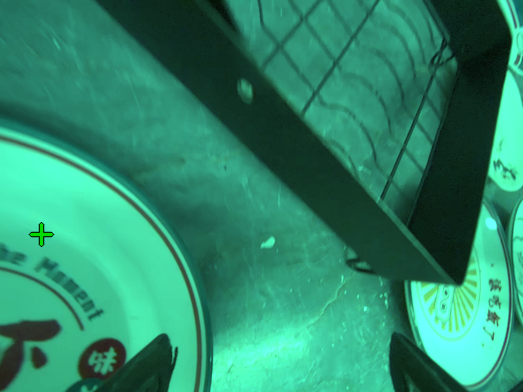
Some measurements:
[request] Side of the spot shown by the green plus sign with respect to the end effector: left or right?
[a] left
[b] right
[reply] [a] left
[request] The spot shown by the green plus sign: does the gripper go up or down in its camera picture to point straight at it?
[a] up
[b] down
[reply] [a] up
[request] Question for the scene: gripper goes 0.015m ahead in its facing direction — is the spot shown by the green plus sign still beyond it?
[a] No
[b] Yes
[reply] [b] Yes
